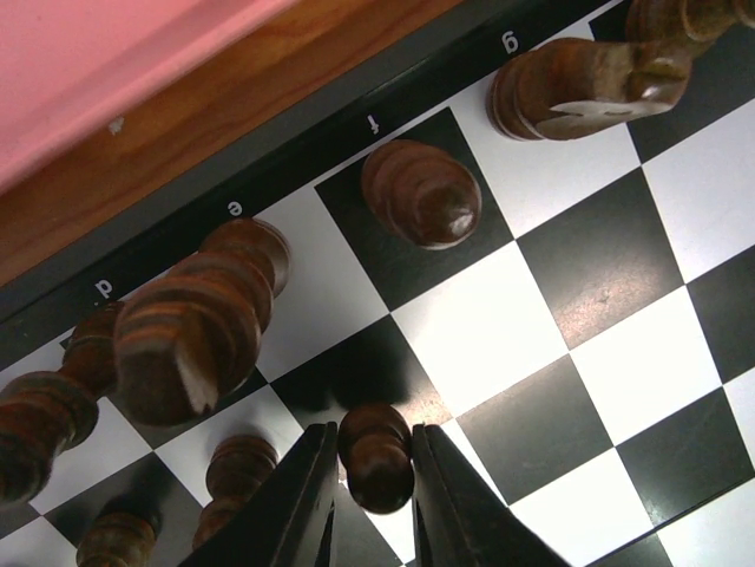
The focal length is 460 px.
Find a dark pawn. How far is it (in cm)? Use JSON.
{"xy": [378, 455], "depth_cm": 8.3}
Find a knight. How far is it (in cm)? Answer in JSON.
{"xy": [572, 85], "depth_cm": 6.2}
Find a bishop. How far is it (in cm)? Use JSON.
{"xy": [421, 193], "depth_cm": 5.5}
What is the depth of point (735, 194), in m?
0.103
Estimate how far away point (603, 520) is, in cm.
12.4
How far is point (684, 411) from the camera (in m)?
0.117
